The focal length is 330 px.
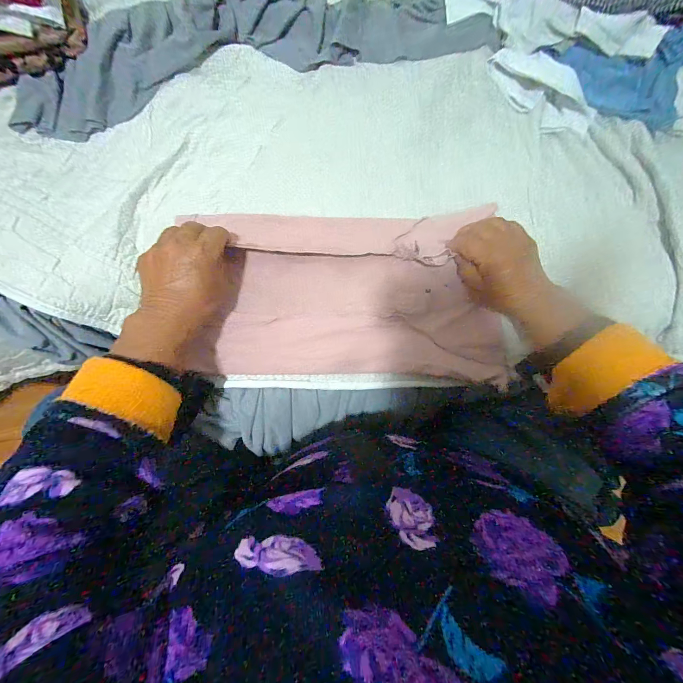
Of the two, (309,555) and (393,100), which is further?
(393,100)

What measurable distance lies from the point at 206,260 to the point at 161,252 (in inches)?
1.57

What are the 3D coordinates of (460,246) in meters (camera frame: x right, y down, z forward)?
(0.138, -0.110, 0.384)

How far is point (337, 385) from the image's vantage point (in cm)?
38.4

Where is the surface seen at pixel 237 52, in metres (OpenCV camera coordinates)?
(-0.140, -0.389, 0.446)

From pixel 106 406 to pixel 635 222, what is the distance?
0.624m

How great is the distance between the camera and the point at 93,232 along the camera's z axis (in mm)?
416

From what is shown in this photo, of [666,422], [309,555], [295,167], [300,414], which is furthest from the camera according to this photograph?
[295,167]

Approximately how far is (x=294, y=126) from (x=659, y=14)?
475 millimetres

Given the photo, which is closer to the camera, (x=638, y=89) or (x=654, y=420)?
(x=654, y=420)

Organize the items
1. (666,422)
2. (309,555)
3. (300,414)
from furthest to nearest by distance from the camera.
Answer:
(300,414) → (666,422) → (309,555)

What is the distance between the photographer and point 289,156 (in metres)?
0.436

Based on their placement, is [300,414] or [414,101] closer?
[300,414]

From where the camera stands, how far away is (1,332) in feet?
1.293

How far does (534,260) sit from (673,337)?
0.242m

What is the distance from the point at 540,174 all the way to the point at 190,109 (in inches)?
18.70

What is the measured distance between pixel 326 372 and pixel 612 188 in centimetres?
45.4

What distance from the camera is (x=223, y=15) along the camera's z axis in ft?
1.460

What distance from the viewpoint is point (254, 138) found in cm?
43.4

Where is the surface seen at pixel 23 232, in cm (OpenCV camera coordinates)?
(-38.6, -13.2, 40.2)

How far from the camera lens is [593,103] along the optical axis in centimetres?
46.4

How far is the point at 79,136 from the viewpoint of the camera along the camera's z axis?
1.426 ft

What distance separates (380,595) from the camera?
185 mm
